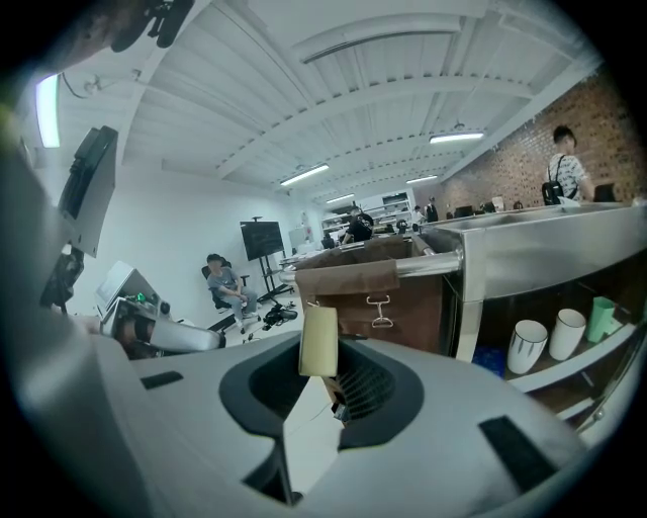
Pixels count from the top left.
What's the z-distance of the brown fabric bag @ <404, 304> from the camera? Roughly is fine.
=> ~0.2 m
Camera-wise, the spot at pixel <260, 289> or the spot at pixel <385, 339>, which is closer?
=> the spot at pixel <385, 339>
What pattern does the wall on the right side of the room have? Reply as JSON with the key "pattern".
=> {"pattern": "brick"}
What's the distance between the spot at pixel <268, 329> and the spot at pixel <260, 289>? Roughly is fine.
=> ~1.3 m
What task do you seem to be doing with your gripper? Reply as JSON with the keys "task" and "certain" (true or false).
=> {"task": "reaching toward or working near a brown fabric bag hanging from a cart", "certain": false}
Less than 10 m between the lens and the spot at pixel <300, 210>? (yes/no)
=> yes
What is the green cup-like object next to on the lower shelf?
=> It is next to a white cup.
